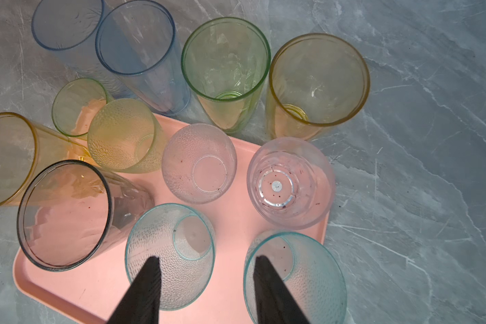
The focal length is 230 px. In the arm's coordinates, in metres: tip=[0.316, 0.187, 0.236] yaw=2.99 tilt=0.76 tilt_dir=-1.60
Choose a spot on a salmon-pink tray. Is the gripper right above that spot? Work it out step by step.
Salmon-pink tray: pixel (83, 292)
Going straight down, the gripper lands at: (231, 230)
Offset right in the image ≈ -0.198 m
Offset up in the image ≈ -0.075 m
Image right, in the arm's axes = (cos(yaw), sin(yaw)) = (cos(2.99), sin(2.99)) = (-0.989, 0.151)
Image up, in the arm's axes = (-sin(yaw), cos(yaw)) = (-0.151, -0.989)
Move = offset right × image right + offset up × image up = -0.198 × (-0.989, 0.151) + (-0.075) × (-0.151, -0.989) = (0.207, 0.044) m
Target = tip + move = (0.316, 0.187) + (0.207, 0.044) = (0.523, 0.231) m
Distance to move = √(0.207² + 0.044²) = 0.212 m
Lined up (within 0.02 m)? 0.212 ≥ 0.02, so no
